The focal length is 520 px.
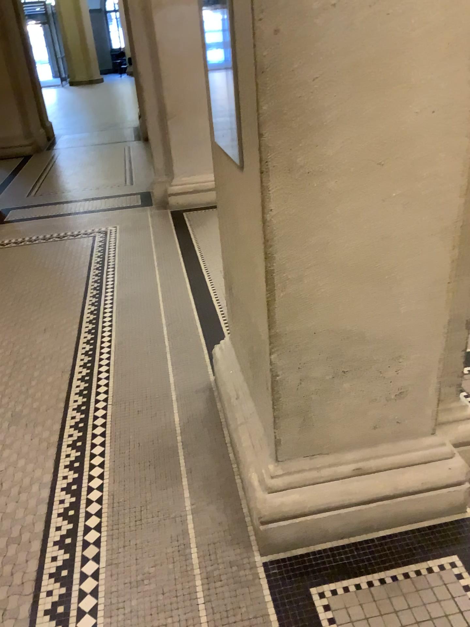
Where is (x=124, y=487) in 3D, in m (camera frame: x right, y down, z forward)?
(-0.42, 0.69, 2.00)

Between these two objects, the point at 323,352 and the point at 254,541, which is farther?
the point at 254,541

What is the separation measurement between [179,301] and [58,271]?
119 centimetres

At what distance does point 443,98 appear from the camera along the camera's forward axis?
1227 mm

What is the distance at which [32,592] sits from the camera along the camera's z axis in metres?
1.63

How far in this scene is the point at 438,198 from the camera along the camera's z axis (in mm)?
1347

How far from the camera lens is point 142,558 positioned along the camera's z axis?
5.63 ft

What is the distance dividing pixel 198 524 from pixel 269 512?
0.32 metres

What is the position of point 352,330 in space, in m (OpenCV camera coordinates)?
(0.34, 0.07, 1.49)

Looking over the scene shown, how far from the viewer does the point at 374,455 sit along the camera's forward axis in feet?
5.55

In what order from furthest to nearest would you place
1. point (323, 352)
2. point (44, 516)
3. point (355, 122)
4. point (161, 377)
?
1. point (161, 377)
2. point (44, 516)
3. point (323, 352)
4. point (355, 122)

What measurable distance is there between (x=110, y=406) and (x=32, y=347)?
0.83 metres

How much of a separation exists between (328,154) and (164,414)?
153cm

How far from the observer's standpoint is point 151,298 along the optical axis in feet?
11.3

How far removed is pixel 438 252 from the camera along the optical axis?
1423 mm

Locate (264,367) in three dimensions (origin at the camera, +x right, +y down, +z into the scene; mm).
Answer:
(89, 177, 1518)

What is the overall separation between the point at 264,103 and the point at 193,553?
1.40 metres

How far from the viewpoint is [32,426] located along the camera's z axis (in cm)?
237

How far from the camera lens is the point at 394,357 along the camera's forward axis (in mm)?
1565

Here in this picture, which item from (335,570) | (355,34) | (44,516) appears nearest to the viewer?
(355,34)

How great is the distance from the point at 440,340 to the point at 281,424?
21.5 inches

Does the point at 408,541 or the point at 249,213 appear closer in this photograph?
the point at 249,213

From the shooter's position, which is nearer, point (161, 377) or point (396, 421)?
point (396, 421)
